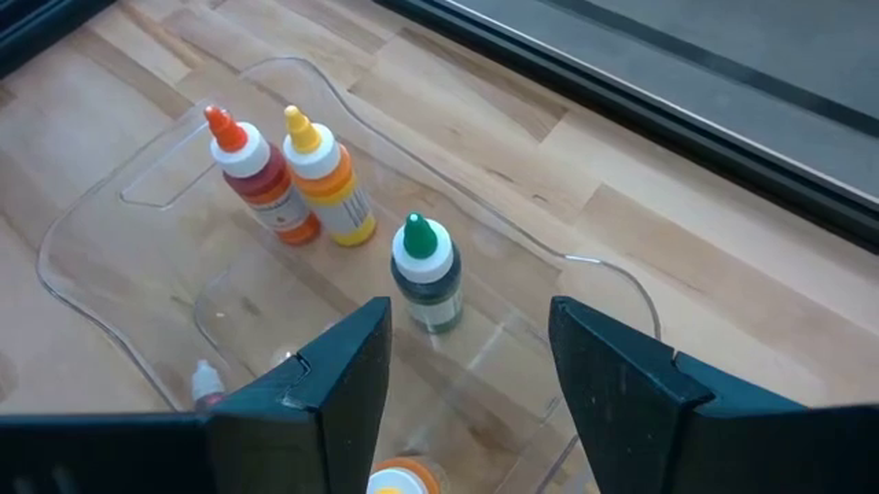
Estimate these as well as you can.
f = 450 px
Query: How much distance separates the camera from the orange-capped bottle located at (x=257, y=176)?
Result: 245 mm
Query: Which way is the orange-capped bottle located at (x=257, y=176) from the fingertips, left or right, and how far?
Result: 110 mm left
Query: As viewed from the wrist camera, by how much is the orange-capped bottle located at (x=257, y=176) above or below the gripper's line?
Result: 6 mm up
